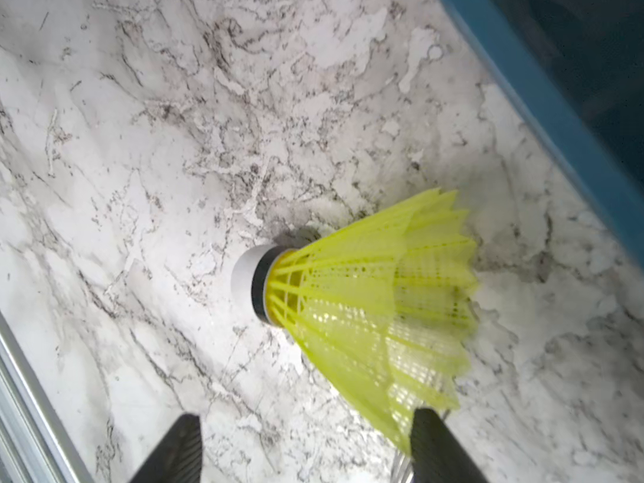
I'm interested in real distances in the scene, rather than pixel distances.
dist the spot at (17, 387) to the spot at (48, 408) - 27 mm.
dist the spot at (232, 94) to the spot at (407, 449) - 129 mm.
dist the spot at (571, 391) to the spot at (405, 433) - 58 mm.
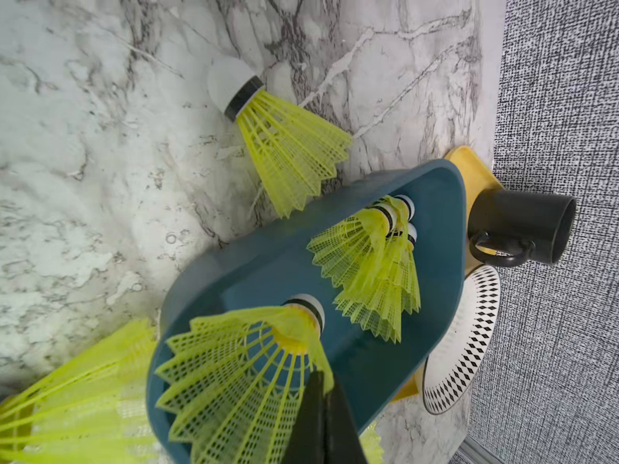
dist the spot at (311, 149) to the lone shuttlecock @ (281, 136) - 18 mm.
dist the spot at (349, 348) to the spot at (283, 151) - 184 mm.
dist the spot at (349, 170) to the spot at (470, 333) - 354 mm.
